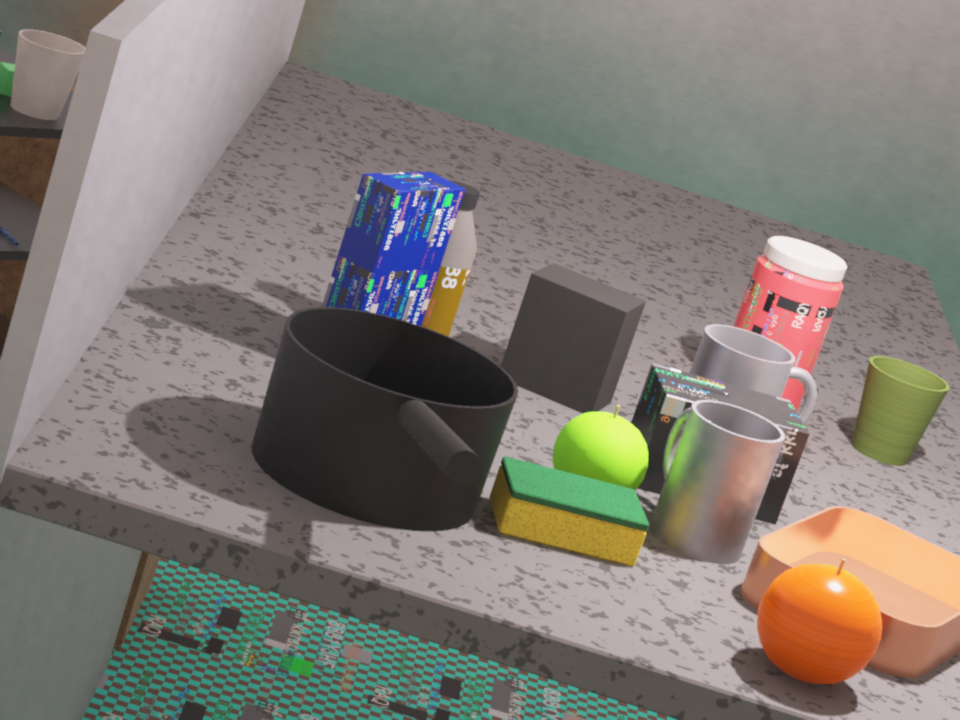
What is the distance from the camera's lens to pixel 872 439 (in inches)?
91.46

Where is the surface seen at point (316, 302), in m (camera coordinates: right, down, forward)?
(-0.138, -0.048, 2.254)

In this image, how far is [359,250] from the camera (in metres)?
2.054

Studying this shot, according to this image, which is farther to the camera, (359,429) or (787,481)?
(787,481)

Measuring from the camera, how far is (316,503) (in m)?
1.821

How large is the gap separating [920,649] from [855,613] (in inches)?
4.62

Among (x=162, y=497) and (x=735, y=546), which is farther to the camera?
(x=735, y=546)

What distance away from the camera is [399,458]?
1.804 m

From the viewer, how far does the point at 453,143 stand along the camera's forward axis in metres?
2.966

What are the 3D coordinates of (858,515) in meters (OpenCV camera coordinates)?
(0.289, 0.119, 2.044)

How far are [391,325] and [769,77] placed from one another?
2.517 metres

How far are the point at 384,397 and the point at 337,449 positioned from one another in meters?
0.051

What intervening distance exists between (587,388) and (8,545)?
535 millimetres

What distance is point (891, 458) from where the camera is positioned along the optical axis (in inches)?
91.55

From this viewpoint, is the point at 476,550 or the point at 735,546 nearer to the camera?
the point at 476,550

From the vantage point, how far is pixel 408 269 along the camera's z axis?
2085mm

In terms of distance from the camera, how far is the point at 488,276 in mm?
2497
